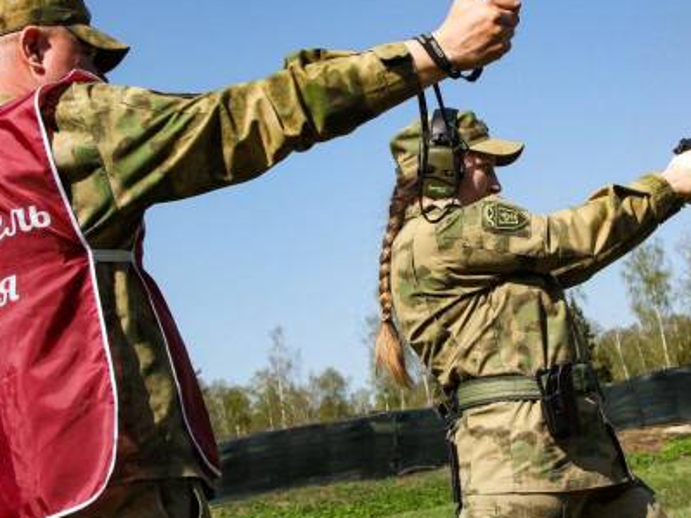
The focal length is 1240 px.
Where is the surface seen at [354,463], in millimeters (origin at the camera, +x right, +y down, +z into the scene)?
(171, 4032, 24392)

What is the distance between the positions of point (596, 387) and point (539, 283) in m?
0.44

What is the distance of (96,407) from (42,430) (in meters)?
0.13

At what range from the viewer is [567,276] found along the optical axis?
4.70 m

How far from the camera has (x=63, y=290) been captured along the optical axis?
8.86 ft

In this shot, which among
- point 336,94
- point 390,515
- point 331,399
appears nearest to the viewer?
point 336,94

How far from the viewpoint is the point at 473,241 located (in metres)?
4.57

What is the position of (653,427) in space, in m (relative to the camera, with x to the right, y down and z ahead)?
(6.84, 3.73, 27.47)

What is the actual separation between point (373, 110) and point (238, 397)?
247 ft

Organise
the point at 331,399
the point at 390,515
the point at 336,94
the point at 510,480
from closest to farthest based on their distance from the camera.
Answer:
1. the point at 336,94
2. the point at 510,480
3. the point at 390,515
4. the point at 331,399

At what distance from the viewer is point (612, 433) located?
15.0 feet

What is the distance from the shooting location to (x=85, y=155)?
2.69 metres

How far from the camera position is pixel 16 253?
2744 mm

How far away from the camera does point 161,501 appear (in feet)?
8.82

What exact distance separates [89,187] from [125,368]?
403 mm

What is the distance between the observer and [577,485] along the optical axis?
436cm

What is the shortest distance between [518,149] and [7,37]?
2.33 meters

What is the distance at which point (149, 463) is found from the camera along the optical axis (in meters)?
2.66

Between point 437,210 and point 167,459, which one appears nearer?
point 167,459

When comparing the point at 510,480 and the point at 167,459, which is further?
the point at 510,480

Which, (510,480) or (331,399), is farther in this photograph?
(331,399)

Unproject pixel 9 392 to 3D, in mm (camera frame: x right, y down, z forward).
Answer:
(-736, 292, 2706)

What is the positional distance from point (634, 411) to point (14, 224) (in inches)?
1031
